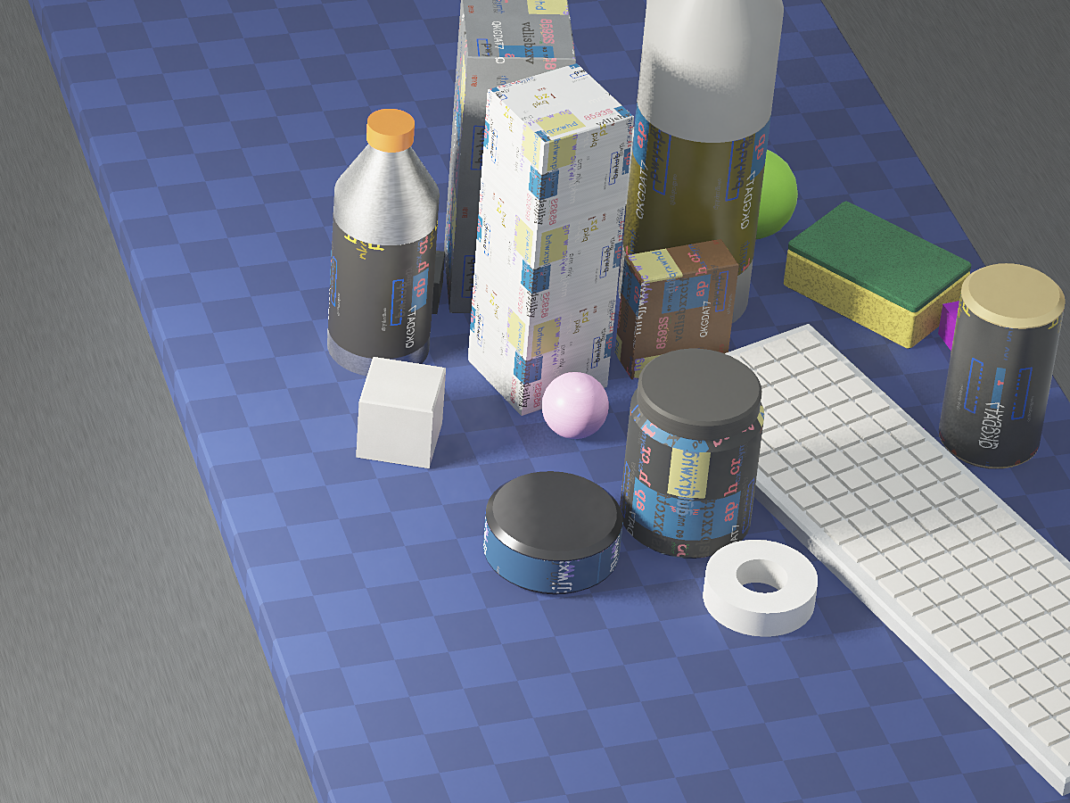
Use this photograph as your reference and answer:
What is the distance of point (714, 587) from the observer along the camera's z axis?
259.9 cm

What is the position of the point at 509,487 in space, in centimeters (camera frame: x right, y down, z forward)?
(-1.6, 5.3, 263.6)

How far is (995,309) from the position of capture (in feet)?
8.759

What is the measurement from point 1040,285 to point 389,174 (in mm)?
418

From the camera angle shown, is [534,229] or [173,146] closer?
[534,229]

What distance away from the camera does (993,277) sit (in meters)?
2.696

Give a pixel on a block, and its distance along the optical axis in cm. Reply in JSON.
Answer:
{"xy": [400, 412], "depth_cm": 267.5}

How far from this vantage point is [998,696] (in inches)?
100.12

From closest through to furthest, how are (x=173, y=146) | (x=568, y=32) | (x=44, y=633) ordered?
(x=568, y=32) < (x=173, y=146) < (x=44, y=633)

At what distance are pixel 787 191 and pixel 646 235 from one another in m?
0.140

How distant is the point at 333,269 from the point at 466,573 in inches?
9.59

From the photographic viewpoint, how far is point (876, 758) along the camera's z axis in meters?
2.516

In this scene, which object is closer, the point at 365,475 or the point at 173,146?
the point at 365,475

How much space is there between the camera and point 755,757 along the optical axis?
2.510 m

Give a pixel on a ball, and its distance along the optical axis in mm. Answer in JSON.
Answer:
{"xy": [575, 405], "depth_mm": 2705}

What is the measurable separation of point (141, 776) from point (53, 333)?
2.000 feet

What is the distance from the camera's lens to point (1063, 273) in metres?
4.182

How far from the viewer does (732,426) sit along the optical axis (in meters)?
2.586

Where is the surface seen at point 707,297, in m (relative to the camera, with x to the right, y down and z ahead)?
(0.112, -0.068, 2.766)
